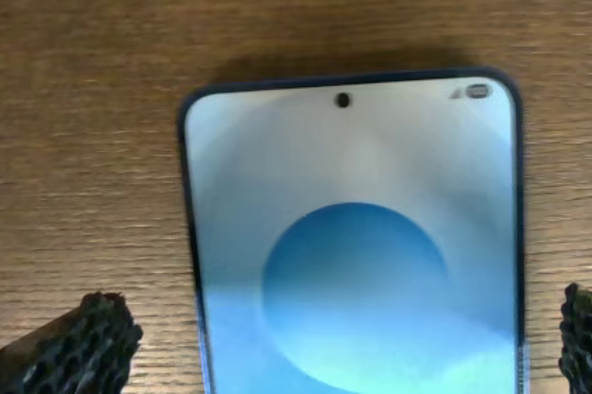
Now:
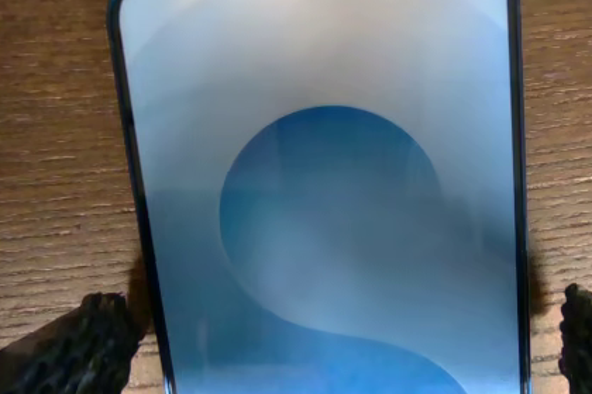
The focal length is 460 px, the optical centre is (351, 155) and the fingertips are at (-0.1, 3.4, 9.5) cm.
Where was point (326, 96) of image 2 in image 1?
[353, 194]
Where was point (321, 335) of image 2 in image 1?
[344, 392]
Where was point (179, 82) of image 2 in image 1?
[235, 178]
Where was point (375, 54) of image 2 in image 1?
[396, 161]
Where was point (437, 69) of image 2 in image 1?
[449, 176]
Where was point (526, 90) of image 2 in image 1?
[537, 188]
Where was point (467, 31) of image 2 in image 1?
[476, 145]
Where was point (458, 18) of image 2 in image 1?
[471, 134]
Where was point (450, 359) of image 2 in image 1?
out of view
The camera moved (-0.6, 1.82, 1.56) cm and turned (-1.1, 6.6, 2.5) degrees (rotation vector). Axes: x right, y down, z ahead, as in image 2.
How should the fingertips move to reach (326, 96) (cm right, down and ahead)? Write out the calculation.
Match in image 1: (353, 194)
Lens distortion: small
Corrected for the turn = (353, 194) rotated by (1.1, -6.6, -2.5) degrees = (301, 186)
Parallax in y = 186 − 96 = 90 px
Pixels from centre = 186 − 155 = 31 px
Depth = (focal length × move down − pixels from centre × move ahead) / parallax = (460 × 1.82 − 31 × 1.56) / 90 = (837.2 − 48.36) / 90 = 788.84 / 90 = 8.8 cm
Right of the camera = (x − centre x) × depth / focal length = (326 − 351) × 8.8 / 460 = -0.5 cm
Down from the camera = (y − centre y) × depth / focal length = (96 − 155) × 8.8 / 460 = -1.1 cm
Offset = (right, down, depth) − fingertips = (-0.5, -1.1, 8.8) − (-0.1, 3.4, 9.5) = (-0.4, -4.5, -0.7) cm
Between the fingers? no
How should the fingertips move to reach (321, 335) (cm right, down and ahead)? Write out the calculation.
Match in image 1: (344, 392)
Lens distortion: small
Corrected for the turn = (344, 392) rotated by (1.1, -6.6, -2.5) degrees = (301, 384)
Parallax in y = 384 − 335 = 49 px
Pixels from centre = 384 − 155 = 229 px
Depth = (focal length × move down − pixels from centre × move ahead) / parallax = (460 × 1.82 − 229 × 1.56) / 49 = (837.2 − 357.24) / 49 = 479.96 / 49 = 9.8 cm
Right of the camera = (x − centre x) × depth / focal length = (321 − 351) × 9.8 / 460 = -0.6 cm
Down from the camera = (y − centre y) × depth / focal length = (335 − 155) × 9.8 / 460 = 3.8 cm
Offset = (right, down, depth) − fingertips = (-0.6, 3.8, 9.8) − (-0.1, 3.4, 9.5) = (-0.5, 0.4, 0.3) cm
Between the fingers? yes
